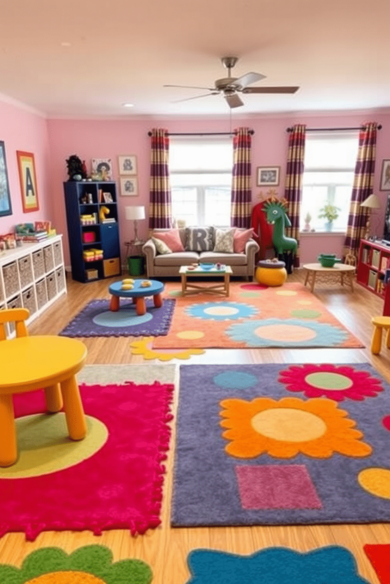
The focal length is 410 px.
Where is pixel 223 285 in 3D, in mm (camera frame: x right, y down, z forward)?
(416, -96, 6090)

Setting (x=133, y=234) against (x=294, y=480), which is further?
(x=133, y=234)

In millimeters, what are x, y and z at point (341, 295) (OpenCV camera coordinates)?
(2018, 51, 5664)

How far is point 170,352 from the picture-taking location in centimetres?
376

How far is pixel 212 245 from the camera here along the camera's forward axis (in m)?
6.81

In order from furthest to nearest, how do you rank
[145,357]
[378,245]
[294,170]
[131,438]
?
[294,170], [378,245], [145,357], [131,438]

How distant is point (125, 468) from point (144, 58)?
11.1ft

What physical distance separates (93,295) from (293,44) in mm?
3920

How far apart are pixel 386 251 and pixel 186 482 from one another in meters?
4.60

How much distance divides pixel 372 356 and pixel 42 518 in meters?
2.91

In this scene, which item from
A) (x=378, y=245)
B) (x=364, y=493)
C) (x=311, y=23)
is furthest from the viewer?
(x=378, y=245)

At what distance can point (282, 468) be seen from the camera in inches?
87.0

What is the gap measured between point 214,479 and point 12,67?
402 centimetres

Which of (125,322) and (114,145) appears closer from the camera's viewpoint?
(125,322)

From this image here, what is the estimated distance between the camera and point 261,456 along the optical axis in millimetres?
2316

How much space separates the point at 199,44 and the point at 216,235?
11.7ft

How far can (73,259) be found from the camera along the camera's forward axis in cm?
665

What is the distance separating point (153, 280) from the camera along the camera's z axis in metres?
5.82

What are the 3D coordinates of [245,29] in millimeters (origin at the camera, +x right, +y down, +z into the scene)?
(377, -1959, 3064)

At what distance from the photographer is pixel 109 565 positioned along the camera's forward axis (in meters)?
1.69

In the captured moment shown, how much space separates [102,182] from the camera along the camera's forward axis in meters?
6.54

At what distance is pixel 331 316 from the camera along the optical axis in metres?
4.69
